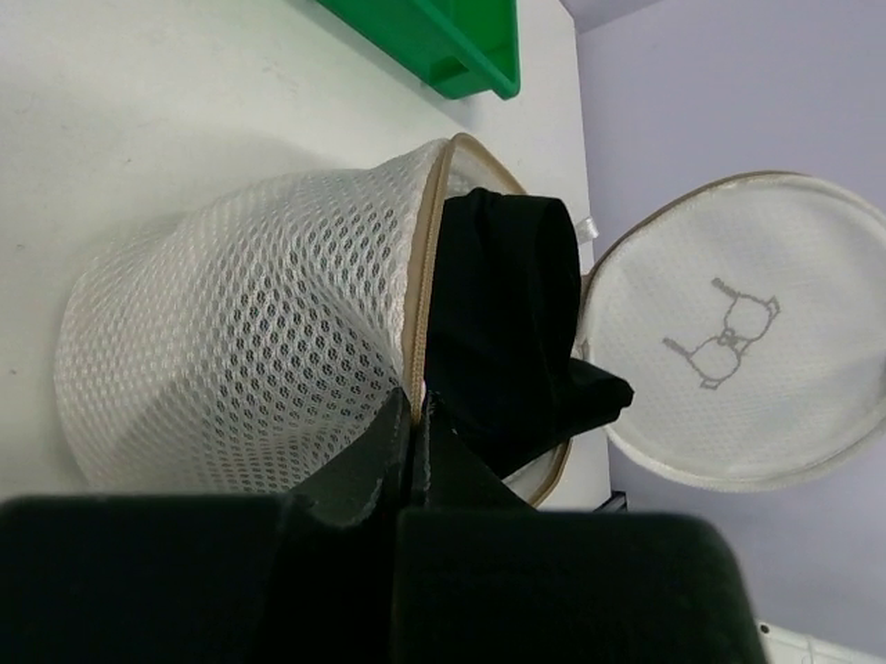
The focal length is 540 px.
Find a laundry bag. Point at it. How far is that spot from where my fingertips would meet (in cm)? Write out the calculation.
Where the fingertips would meet: at (419, 400), depth ≈ 14.9 cm
Laundry bag: at (737, 307), depth ≈ 26.9 cm
Ahead = object depth - fingertip depth = 26.9 - 14.9 = 12.0 cm
Right of the fingertips ≈ 15.4 cm
Down from the fingertips ≈ -3.2 cm
Distance = √(ahead² + right² + down²) = √(12.0² + 15.4² + (-3.2)²) = 19.8 cm
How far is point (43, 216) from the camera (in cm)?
21.6
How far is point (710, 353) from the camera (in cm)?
27.6
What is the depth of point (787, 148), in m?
0.685
